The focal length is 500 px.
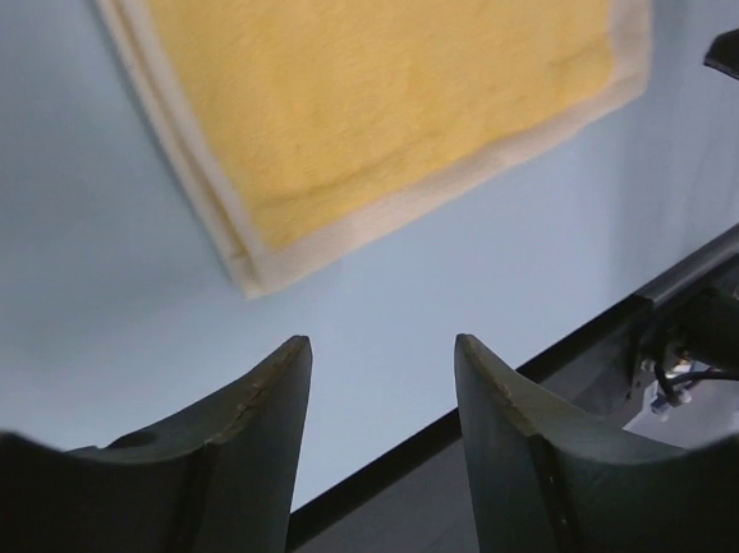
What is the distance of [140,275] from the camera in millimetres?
156

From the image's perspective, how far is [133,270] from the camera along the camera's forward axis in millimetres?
154

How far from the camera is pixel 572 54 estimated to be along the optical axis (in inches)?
9.15

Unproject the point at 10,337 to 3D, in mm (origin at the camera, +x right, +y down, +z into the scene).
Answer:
(-100, 17, 141)

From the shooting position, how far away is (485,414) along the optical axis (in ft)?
0.340

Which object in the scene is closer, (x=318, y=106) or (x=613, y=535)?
(x=613, y=535)

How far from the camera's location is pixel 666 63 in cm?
29.0

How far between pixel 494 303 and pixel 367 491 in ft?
0.388

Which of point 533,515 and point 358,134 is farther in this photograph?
point 358,134

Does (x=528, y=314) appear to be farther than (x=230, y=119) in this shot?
Yes

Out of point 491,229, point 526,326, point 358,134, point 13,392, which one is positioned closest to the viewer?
point 13,392

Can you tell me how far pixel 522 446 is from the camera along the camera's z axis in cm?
7.6

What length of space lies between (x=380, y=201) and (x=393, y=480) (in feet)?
0.497

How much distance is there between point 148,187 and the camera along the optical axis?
0.490ft

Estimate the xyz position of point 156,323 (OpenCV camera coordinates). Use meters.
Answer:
(-0.069, 0.015, 0.164)

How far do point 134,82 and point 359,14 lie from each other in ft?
0.243

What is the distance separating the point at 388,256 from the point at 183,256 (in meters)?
0.084

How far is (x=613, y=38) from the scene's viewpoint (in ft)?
0.814

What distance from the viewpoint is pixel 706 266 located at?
1.412 feet

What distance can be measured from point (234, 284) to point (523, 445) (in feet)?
0.409

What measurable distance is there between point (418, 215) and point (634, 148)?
17.3 centimetres

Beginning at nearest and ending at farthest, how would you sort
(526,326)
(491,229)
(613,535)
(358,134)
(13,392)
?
(613,535) < (13,392) < (358,134) < (491,229) < (526,326)

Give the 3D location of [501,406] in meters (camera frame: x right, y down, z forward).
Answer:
(0.024, 0.024, 0.090)
